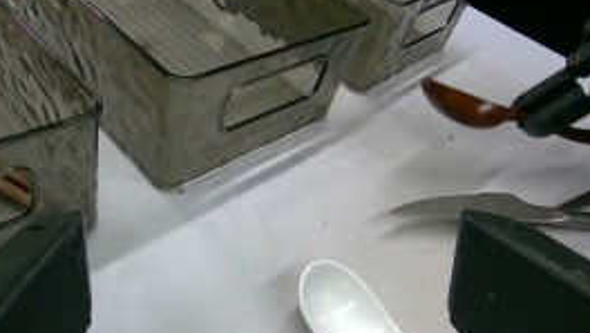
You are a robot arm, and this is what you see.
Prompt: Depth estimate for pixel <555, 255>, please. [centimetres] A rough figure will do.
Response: 8 centimetres

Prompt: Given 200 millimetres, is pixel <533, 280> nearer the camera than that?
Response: yep

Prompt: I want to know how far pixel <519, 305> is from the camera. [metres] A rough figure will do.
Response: 0.08 metres

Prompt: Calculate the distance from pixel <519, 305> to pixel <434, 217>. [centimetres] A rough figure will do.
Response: 24 centimetres

